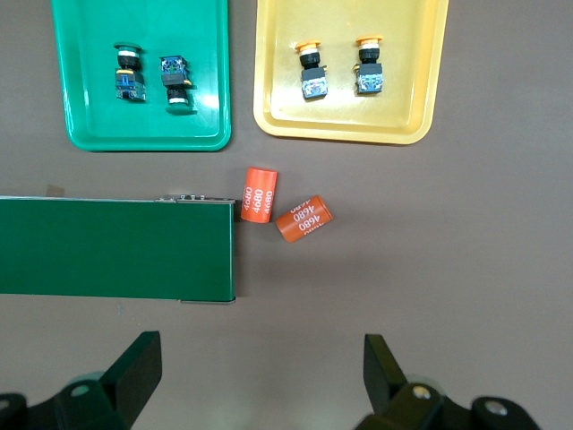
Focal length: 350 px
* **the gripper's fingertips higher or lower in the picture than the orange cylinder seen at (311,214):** Lower
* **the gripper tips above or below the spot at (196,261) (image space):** Below
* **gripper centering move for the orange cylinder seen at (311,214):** Right 0.05 m and up 0.02 m
